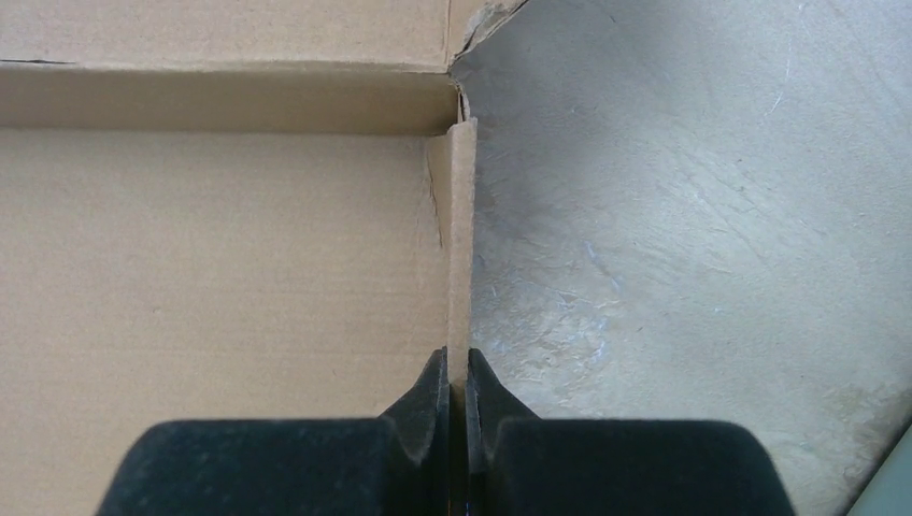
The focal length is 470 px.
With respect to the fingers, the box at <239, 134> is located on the left.
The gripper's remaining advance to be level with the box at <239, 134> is 6.9 centimetres.
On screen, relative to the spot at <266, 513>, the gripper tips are higher.
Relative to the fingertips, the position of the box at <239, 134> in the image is higher.
